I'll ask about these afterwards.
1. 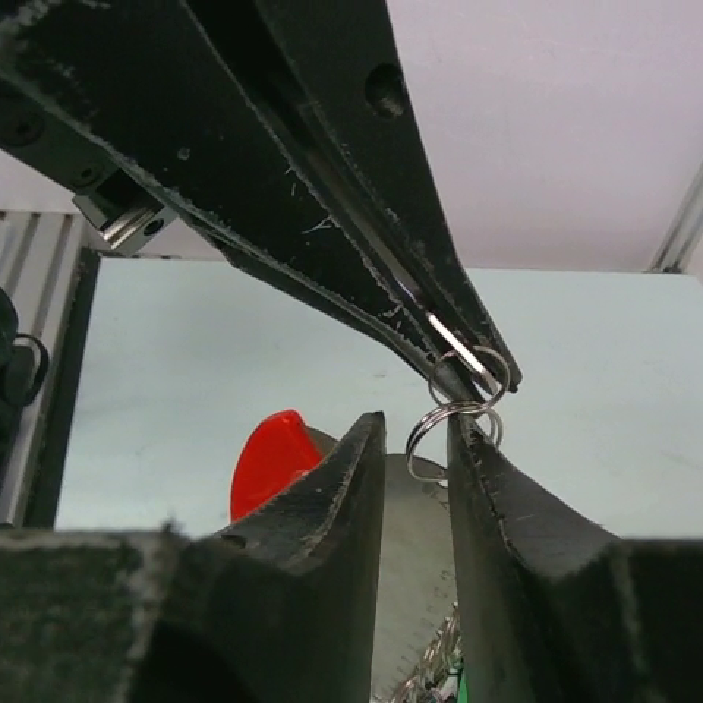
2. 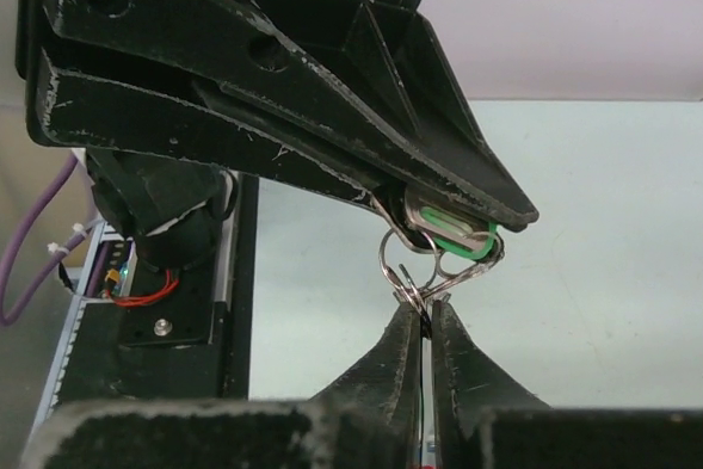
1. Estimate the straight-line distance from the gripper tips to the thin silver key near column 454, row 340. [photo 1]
I estimate 26 mm.
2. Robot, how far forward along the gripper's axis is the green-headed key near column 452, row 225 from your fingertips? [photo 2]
The green-headed key near column 452, row 225 is 12 mm ahead.
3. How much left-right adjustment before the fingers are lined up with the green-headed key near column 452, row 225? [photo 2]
Estimate: 7 mm to the right.
